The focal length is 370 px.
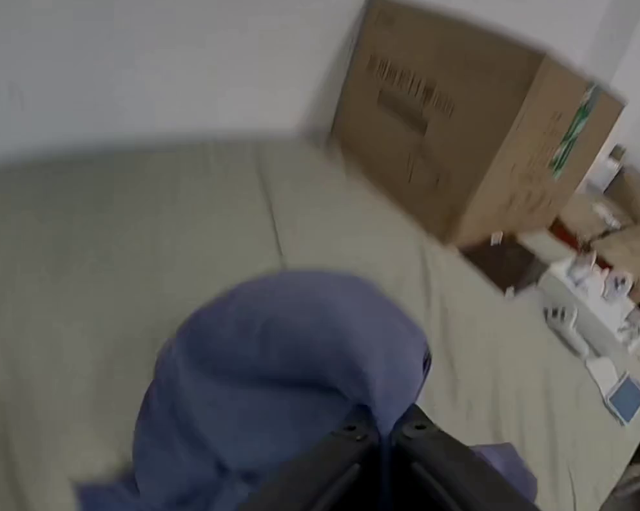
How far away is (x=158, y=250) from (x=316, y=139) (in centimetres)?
62.5

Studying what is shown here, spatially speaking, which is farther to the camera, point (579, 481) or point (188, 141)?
point (188, 141)

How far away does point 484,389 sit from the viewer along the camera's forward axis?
19.62 inches

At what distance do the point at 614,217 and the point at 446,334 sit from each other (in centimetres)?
111.4

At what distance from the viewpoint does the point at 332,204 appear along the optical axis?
2.602ft

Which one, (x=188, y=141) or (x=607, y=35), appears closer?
(x=188, y=141)

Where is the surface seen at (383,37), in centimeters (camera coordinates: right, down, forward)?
(14.7, -57.8, 84.6)

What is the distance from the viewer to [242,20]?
31.72 inches

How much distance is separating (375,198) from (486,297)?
0.353 metres

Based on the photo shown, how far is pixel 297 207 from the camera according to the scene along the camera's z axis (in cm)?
75.1

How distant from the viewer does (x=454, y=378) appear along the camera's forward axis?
0.506m

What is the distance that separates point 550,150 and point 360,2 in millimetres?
675

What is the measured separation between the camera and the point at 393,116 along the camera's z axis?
0.863 meters

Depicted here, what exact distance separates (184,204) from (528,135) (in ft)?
2.275

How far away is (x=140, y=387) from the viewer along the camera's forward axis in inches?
15.62

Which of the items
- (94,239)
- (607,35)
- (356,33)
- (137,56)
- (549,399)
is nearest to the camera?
(549,399)

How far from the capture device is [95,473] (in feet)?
0.997

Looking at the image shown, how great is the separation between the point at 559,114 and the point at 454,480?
2.680 feet

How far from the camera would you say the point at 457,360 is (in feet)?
1.756

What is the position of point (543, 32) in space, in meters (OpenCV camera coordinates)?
(0.925, -0.991, 1.191)

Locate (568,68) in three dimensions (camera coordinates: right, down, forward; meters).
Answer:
(0.474, -0.379, 0.544)

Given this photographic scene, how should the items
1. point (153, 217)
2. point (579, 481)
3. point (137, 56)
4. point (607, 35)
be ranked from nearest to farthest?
point (579, 481) → point (153, 217) → point (137, 56) → point (607, 35)

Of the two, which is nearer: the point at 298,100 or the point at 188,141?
the point at 188,141
